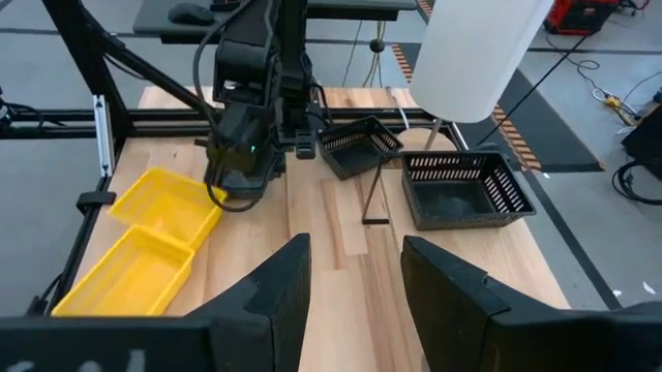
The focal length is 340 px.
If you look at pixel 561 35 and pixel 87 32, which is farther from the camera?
pixel 561 35

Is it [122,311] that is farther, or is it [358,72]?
[358,72]

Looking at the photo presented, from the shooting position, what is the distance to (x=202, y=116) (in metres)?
0.737

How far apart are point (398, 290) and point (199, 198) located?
37.4cm

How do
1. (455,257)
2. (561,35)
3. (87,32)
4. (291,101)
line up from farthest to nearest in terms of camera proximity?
(561,35)
(291,101)
(87,32)
(455,257)

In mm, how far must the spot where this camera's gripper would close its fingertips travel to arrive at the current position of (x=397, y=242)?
333

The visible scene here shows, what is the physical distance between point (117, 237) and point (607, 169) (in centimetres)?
239.7

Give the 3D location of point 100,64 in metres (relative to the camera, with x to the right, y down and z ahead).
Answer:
(-0.398, -0.216, 0.581)

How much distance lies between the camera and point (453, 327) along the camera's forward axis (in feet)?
0.238

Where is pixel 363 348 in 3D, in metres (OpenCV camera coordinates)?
(0.050, 0.232, 0.483)

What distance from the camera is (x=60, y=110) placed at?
70.8 centimetres

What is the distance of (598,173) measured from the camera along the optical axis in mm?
1894

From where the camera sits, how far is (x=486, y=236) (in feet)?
1.477

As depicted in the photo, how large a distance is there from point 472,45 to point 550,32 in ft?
11.630

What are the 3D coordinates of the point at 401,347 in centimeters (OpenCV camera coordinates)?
(10.7, 23.4, 49.0)

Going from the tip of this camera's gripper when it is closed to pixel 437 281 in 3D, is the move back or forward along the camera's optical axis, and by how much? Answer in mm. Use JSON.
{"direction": "back", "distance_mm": 30}

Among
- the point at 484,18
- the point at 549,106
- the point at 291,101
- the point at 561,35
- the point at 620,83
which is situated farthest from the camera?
the point at 561,35

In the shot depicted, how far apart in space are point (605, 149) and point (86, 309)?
8.526 feet

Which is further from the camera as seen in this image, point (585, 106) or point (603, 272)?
point (585, 106)

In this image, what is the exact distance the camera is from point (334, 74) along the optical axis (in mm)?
2058

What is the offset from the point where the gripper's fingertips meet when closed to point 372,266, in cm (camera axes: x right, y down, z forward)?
(6.4, 11.4, 46.1)

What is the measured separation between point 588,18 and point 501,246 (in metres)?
3.922

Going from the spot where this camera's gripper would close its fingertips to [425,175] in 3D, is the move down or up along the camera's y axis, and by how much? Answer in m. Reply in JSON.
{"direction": "up", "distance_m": 0.038}

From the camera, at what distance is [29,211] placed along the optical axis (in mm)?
1485

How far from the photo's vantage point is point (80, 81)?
2.108m

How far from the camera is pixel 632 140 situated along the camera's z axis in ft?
6.410

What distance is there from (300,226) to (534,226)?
1.455 metres
